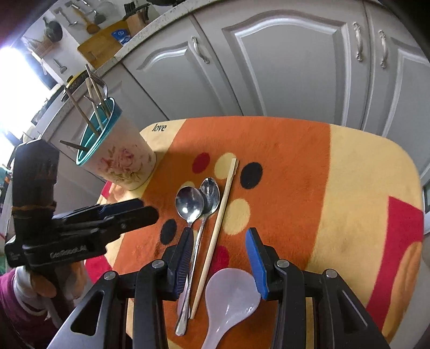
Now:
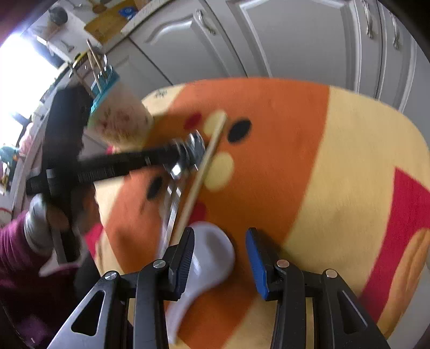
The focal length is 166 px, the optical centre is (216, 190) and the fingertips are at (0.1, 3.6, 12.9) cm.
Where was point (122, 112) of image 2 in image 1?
[126, 150]
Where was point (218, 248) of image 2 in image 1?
[243, 287]
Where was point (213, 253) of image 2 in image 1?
[239, 294]
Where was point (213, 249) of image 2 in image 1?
[239, 290]
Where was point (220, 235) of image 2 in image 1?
[244, 276]
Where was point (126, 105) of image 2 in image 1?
[130, 143]
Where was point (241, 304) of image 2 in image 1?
[268, 339]
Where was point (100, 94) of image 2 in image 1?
[102, 129]
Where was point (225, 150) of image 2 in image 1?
[239, 195]
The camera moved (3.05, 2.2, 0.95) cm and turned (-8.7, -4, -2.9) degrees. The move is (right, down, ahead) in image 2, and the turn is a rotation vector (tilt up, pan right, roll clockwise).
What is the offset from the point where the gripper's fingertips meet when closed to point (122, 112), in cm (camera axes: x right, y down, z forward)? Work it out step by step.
In image 1: (126, 150)
Lens distortion: too large to triangulate
Estimated depth: about 21.0 cm
Right of the camera: about -14.9 cm
Down from the camera: about -12.4 cm
From the fingertips = (right, down, depth) - fingertips = (-14.9, -12.4, 21.0) - (0.1, 3.6, 12.9) = (-15.0, -16.0, 8.1) cm
If I closed now, would that point be between the fingertips? no
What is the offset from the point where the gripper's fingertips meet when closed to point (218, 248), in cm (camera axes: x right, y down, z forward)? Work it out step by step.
In image 1: (243, 287)
Lens distortion: too large to triangulate
Estimated depth: about 13.5 cm
Right of the camera: about 0.1 cm
Down from the camera: about 4.9 cm
From the fingertips = (right, down, depth) - fingertips = (0.1, 4.9, 13.5) - (0.1, 3.6, 12.9) = (0.0, 1.3, 0.6) cm
If I closed now, would that point be between the fingertips? maybe
